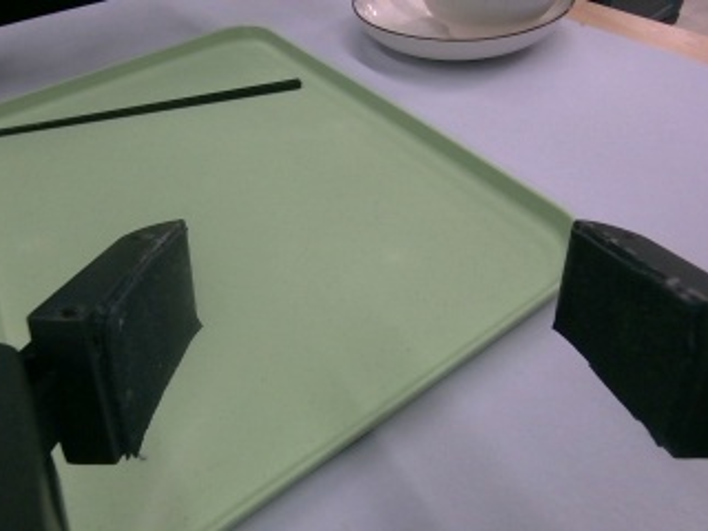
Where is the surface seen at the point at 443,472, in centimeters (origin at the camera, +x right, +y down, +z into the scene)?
(3.2, 7.4, 17.2)

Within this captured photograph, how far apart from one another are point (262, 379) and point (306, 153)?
0.161m

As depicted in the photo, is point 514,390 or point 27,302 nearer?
point 514,390

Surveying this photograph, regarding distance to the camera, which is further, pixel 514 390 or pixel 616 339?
pixel 514 390

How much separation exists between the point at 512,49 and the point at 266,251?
250 millimetres

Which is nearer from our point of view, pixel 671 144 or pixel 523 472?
pixel 523 472

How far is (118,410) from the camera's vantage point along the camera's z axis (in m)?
0.075

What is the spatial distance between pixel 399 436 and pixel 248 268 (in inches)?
4.45

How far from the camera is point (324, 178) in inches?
11.41

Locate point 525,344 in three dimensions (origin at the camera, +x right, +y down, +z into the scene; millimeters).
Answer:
(73, 34, 206)

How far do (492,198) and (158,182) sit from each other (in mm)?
202

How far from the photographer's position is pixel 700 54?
36.7 centimetres

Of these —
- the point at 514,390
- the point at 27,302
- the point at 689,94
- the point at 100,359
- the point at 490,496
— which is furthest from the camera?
the point at 689,94

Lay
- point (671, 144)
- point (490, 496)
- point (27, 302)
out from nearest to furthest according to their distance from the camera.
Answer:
point (490, 496) → point (27, 302) → point (671, 144)

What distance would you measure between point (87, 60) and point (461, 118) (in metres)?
0.355

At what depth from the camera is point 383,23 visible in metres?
0.424

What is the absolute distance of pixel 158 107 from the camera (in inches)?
14.26

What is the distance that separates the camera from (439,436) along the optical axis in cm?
18.1

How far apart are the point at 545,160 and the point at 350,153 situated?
4.70 inches

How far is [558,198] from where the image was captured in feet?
0.880

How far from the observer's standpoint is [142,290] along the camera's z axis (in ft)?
0.273

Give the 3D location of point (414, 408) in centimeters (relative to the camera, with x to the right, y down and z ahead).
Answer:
(2.4, 5.6, 19.0)

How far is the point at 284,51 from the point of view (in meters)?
0.407
